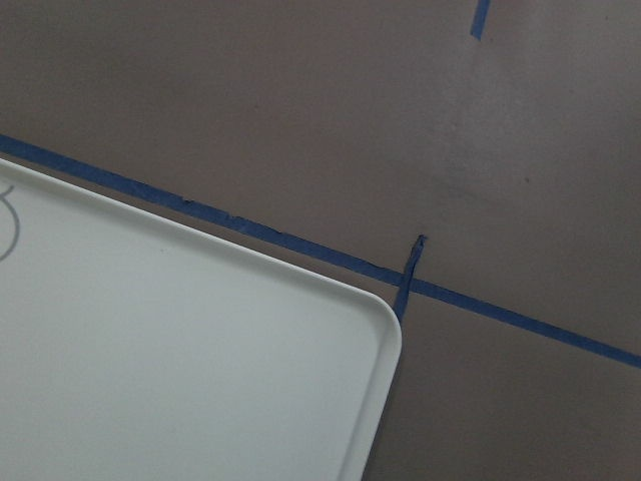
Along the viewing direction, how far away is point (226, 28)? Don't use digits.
three hundred nineteen millimetres

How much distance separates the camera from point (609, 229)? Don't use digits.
three hundred ninety-four millimetres

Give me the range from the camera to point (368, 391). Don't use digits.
three hundred twenty millimetres

